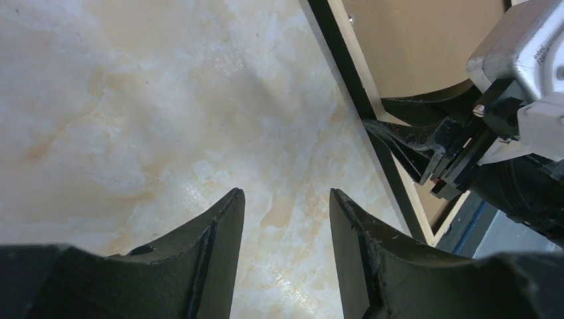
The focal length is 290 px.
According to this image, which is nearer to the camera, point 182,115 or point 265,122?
point 182,115

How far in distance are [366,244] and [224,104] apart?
0.16 meters

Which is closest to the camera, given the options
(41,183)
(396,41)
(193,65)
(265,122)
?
(41,183)

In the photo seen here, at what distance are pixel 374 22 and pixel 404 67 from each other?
6.4 cm

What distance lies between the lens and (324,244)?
0.949ft

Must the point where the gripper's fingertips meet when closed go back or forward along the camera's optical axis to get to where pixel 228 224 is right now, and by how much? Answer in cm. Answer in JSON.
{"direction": "back", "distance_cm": 4.3}

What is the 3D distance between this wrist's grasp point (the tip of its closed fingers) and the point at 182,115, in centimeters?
9.7

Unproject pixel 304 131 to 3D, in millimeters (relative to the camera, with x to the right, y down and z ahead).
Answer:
(16, -24, 255)

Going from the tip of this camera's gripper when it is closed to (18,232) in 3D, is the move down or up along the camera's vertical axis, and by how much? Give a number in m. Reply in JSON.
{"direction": "down", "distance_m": 0.020}

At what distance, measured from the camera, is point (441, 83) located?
0.35 m

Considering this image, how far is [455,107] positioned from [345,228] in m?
0.15

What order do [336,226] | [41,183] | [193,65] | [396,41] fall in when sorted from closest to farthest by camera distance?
[336,226]
[41,183]
[193,65]
[396,41]

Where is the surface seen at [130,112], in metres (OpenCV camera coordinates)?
(-0.097, -0.029, 0.177)

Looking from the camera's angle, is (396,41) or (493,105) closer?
(493,105)

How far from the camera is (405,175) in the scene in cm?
32.6

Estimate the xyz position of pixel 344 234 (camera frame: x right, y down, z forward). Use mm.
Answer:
(22, 29, 111)

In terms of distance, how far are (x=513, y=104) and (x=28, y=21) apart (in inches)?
9.28

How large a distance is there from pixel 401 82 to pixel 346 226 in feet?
0.82

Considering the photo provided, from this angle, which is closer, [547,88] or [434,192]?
[547,88]

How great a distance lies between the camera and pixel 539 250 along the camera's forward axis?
697 millimetres

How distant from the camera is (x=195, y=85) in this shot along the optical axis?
197mm

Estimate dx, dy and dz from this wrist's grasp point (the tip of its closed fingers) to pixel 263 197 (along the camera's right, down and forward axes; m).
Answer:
(-0.019, 0.012, 0.091)

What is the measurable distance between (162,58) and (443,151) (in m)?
0.18

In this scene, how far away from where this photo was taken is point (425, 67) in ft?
1.08

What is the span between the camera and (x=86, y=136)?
0.17m

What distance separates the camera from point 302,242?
272mm

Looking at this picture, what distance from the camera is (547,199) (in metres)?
0.17
